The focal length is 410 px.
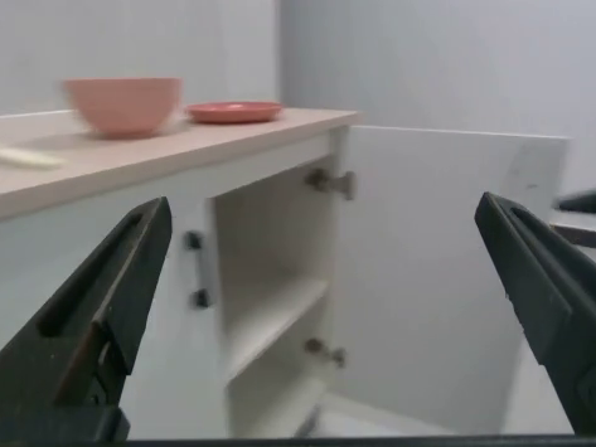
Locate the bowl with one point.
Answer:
(124, 103)

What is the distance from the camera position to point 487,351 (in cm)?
84.5

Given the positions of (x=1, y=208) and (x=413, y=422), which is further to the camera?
(x=413, y=422)

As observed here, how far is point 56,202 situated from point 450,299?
73.0 centimetres

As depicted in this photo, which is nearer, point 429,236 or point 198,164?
point 198,164

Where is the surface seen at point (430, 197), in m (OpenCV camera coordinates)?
(0.255, -0.051, 0.797)

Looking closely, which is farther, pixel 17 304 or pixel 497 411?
pixel 497 411

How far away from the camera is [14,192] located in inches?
12.72

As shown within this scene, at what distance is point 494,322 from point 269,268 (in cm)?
49.8

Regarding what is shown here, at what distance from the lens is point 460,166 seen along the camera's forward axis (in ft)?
2.513

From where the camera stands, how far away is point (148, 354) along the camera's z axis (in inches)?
19.41

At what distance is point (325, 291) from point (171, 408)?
463 millimetres

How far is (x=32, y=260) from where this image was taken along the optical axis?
354 millimetres

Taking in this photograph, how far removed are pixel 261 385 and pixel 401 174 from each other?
2.097ft

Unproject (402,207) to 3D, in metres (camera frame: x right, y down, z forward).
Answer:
(0.208, -0.032, 0.821)

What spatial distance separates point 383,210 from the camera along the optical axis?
2.743 ft

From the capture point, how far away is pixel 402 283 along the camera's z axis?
0.866 m

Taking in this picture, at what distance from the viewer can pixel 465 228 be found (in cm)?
79.0
